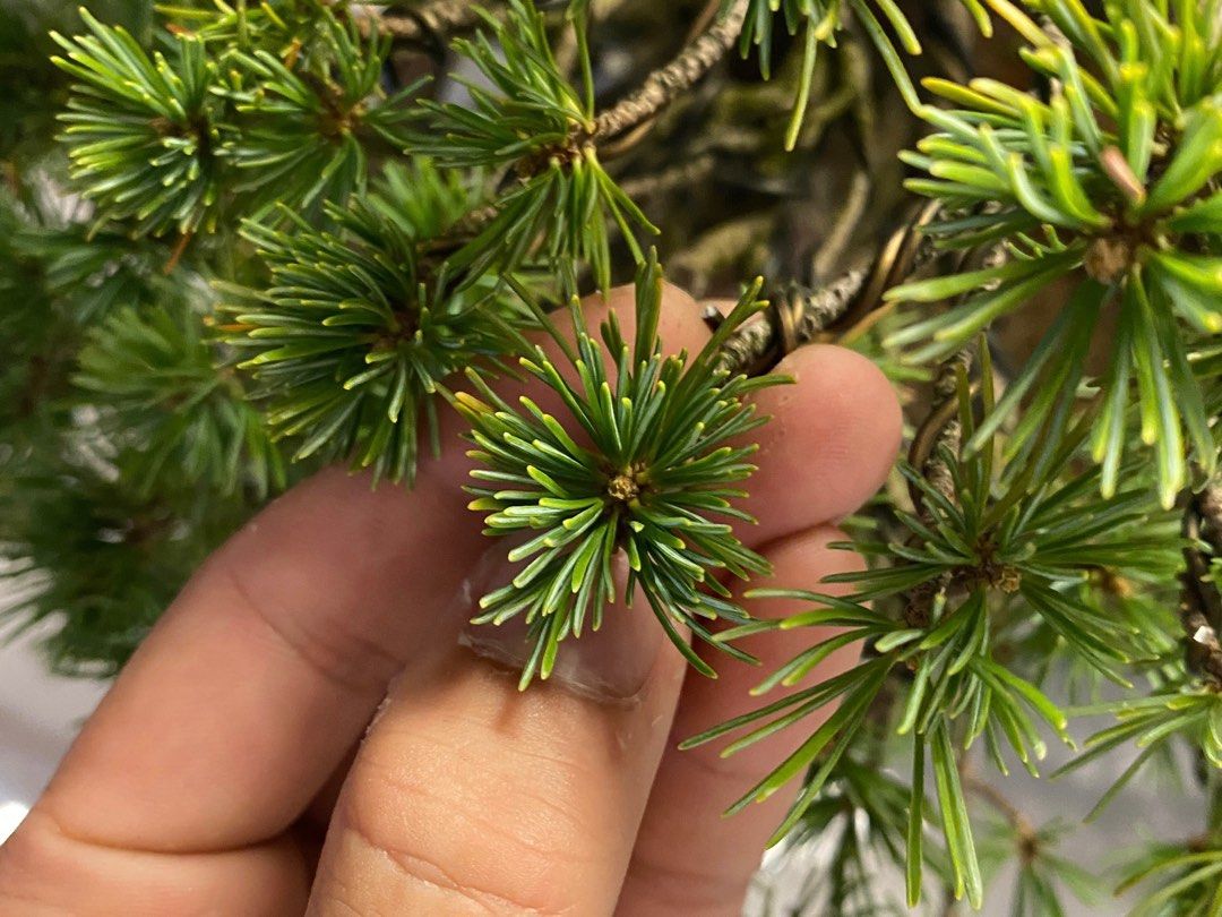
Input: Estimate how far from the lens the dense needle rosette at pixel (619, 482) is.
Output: 3.7 inches.
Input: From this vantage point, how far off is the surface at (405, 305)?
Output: 4.0 inches.
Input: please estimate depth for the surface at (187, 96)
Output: 4.0 inches.
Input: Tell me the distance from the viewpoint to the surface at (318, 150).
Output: 4.1 inches.
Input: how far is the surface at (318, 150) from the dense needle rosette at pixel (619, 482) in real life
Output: 1.4 inches.
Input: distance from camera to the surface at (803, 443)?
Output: 4.3 inches.
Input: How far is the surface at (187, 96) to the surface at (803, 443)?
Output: 2.2 inches.
